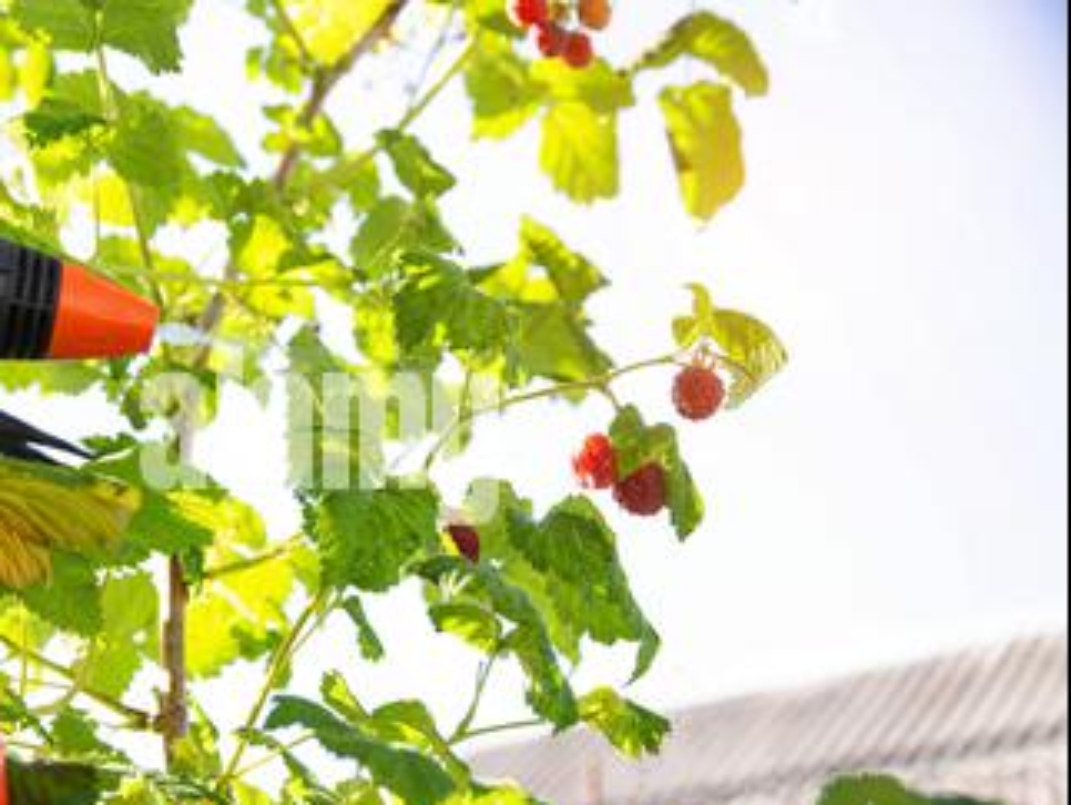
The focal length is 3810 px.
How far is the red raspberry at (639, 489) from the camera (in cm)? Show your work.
Edges: (612, 490), (668, 490)
True span ≈ 2.1 cm
Apparent span = 668 - 612 = 56 px
Depth = focal length × true span / apparent span = 3810 × 2.1 / 56 = 142.9 cm
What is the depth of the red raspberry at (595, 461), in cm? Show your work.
Edges: (595, 433), (595, 490)
True span ≈ 2.2 cm
Apparent span = 490 - 433 = 57 px
Depth = focal length × true span / apparent span = 3810 × 2.2 / 57 = 147.1 cm
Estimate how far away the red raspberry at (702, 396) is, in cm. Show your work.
Edges: (697, 363), (697, 422)
True span ≈ 2.2 cm
Apparent span = 422 - 363 = 59 px
Depth = focal length × true span / apparent span = 3810 × 2.2 / 59 = 142.1 cm
